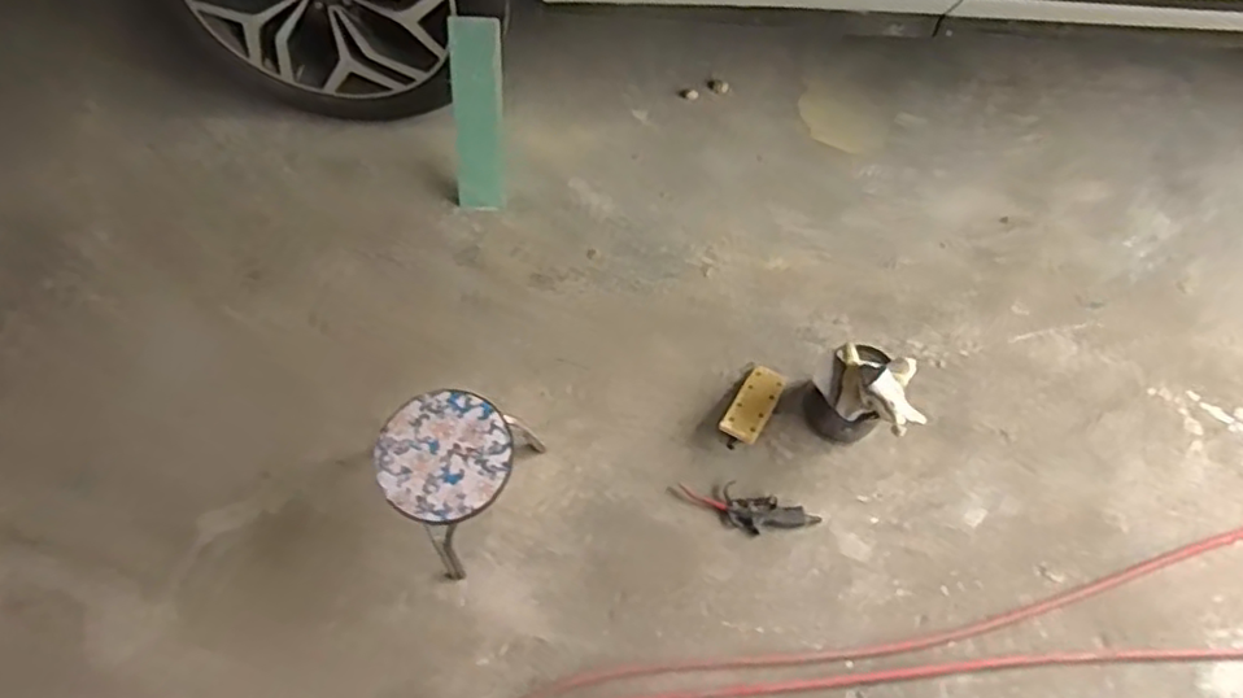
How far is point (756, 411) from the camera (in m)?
1.553
